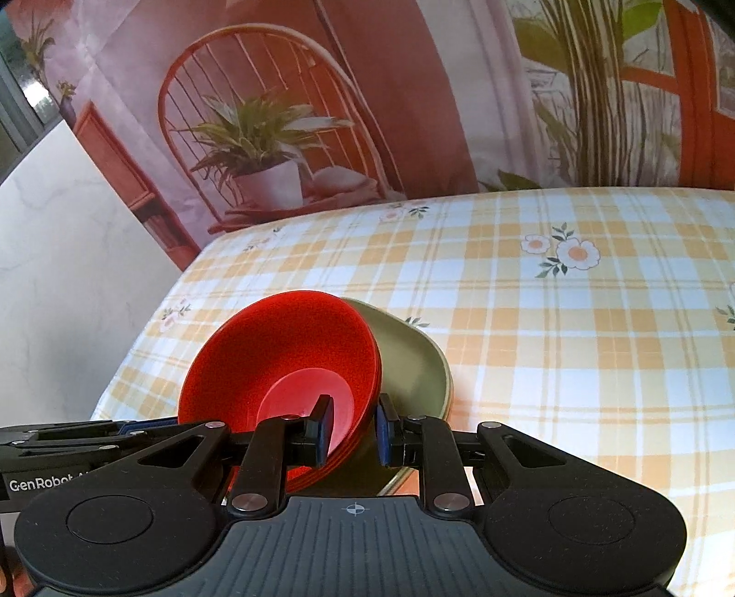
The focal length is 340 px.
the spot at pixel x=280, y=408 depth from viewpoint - 20 cm
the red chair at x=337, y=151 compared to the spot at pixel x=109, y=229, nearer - the red chair at x=337, y=151
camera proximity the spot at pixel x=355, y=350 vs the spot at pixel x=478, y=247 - the spot at pixel x=355, y=350
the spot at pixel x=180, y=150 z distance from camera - 54 cm
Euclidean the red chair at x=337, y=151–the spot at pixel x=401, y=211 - 16 cm
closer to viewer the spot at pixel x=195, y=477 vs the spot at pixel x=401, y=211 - the spot at pixel x=195, y=477
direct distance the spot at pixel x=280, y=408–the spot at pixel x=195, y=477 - 14 cm
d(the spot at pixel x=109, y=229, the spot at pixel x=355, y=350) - 102 cm
